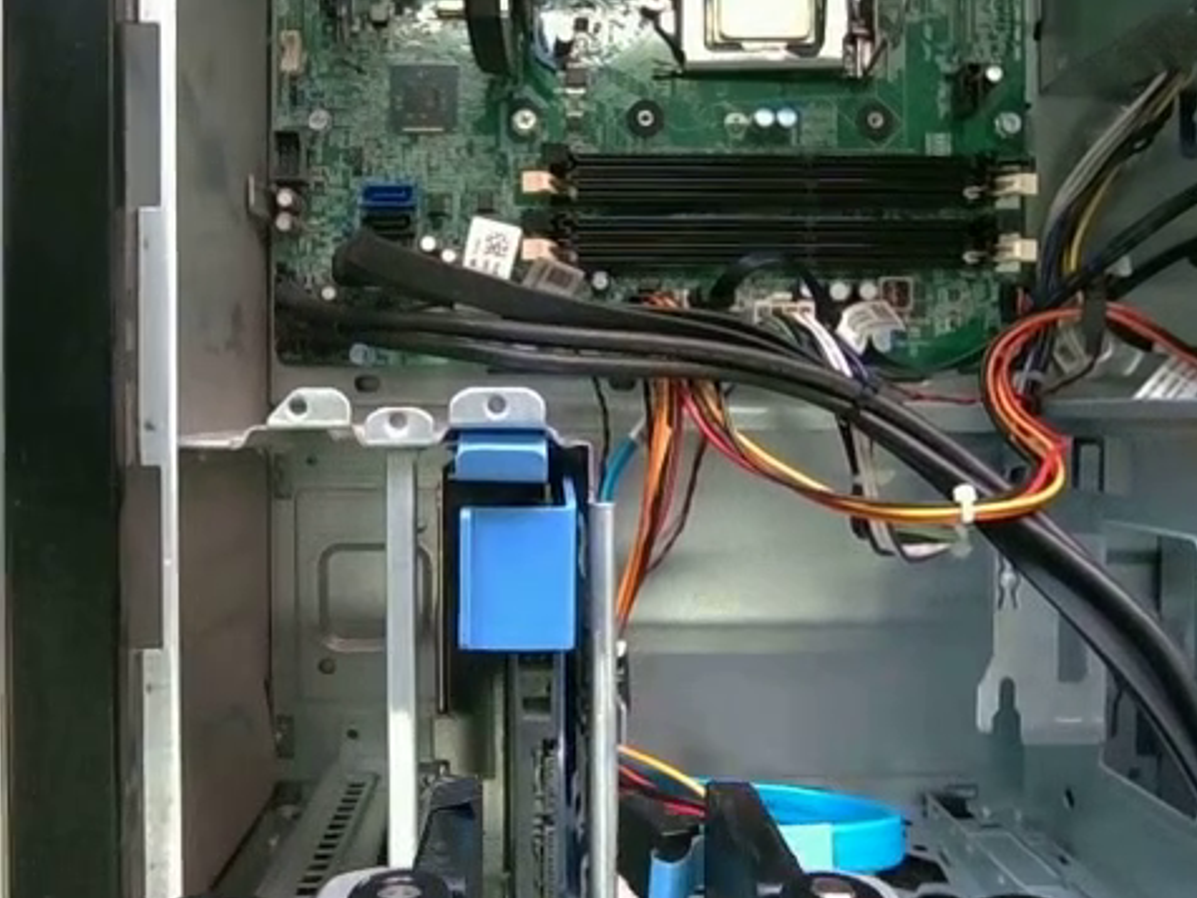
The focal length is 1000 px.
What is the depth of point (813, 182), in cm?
31.5
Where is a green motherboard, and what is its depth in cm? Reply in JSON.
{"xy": [378, 86], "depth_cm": 31.9}
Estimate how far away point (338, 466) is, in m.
0.334
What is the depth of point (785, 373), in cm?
26.0
